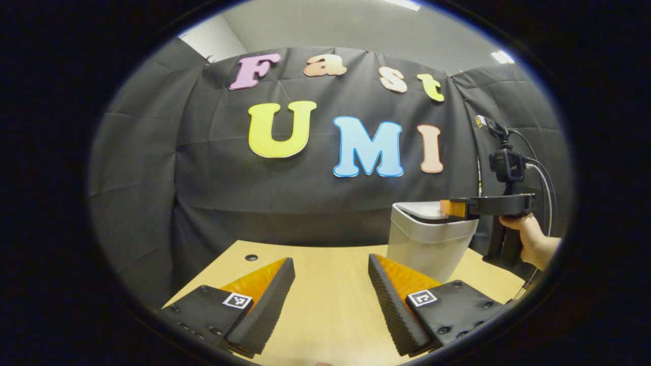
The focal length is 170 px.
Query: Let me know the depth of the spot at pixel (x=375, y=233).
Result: 81.0 cm
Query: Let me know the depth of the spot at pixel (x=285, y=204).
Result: 78.5 cm
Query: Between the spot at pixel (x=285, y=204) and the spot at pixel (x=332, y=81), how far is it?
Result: 82.7 cm
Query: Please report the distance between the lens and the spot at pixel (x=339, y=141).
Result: 76.5 cm
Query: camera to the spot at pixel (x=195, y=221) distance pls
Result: 78.5 cm
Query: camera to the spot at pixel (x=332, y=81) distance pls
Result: 74.8 cm
